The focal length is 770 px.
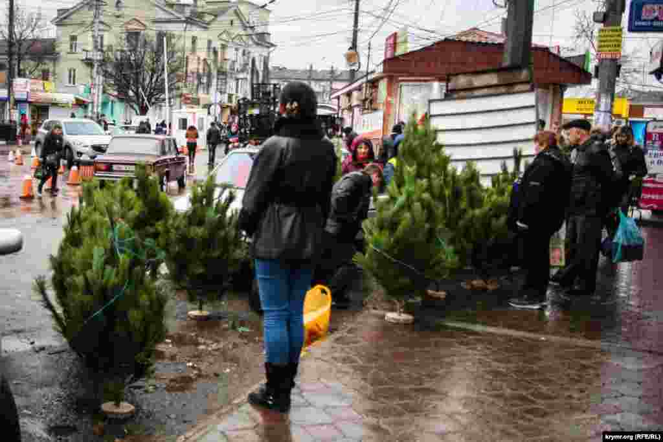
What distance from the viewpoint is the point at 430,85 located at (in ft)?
88.6

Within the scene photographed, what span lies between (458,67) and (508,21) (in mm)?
17933

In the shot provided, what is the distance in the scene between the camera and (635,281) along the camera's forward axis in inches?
406

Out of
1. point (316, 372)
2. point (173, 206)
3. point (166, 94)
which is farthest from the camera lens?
point (166, 94)

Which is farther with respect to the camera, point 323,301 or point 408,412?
point 323,301

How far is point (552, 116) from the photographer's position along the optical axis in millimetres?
26297

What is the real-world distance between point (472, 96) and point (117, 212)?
6542 mm

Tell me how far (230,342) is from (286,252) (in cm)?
246

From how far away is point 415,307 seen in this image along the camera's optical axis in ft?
26.2

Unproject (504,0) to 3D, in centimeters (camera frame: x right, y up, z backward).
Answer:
(380, 485, -1692)

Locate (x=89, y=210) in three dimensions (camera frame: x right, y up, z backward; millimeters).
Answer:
(-1802, 77, -5746)

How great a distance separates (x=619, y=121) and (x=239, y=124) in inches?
779

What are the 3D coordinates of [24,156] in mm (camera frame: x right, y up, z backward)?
(-14178, 2994, -35656)

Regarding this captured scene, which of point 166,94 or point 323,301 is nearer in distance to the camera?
point 323,301

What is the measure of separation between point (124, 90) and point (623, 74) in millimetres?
41514

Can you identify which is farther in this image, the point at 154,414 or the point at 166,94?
the point at 166,94

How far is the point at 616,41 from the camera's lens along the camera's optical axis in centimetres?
1438

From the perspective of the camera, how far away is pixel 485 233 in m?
8.50

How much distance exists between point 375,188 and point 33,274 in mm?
4374

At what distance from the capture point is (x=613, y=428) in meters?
4.64

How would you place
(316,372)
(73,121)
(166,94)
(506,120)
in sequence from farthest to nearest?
(166,94) > (73,121) > (506,120) > (316,372)

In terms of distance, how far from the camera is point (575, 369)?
19.2 ft

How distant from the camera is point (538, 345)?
6.54 metres
